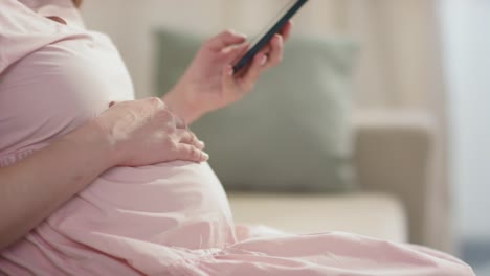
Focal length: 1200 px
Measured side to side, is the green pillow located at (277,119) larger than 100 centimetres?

no

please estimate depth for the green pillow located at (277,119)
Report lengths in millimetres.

Roughly 2726 millimetres from the viewpoint.

